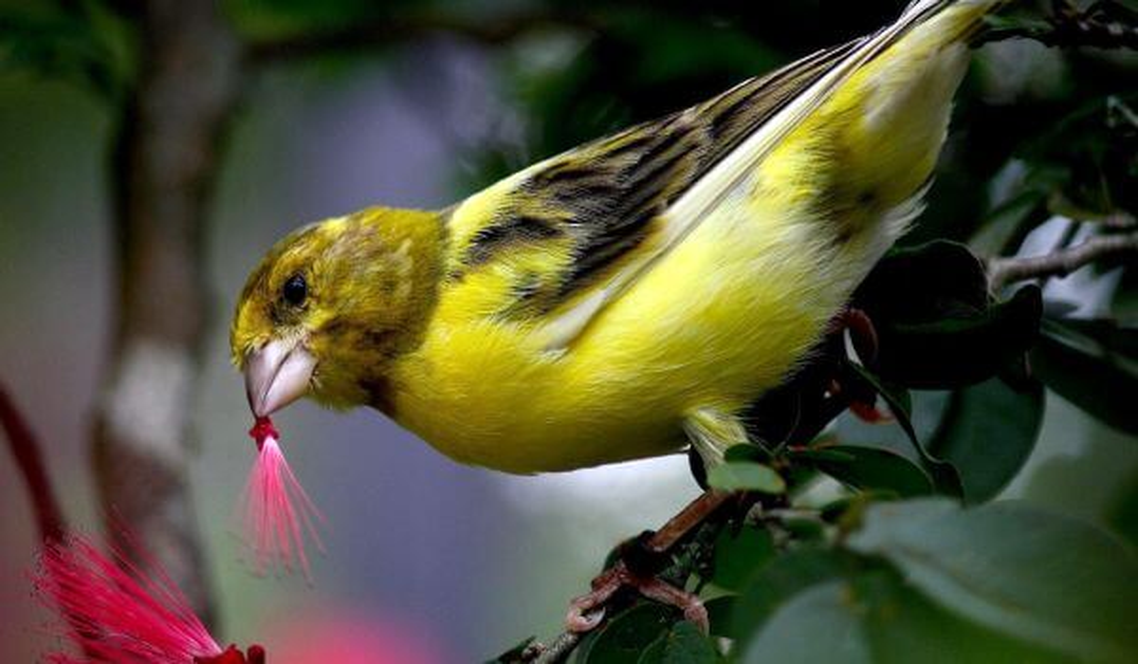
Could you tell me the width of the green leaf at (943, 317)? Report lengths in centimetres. 1.8 cm.
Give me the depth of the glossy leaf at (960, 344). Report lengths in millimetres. 252 mm.
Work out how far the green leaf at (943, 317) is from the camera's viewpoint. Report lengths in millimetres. 257 mm.
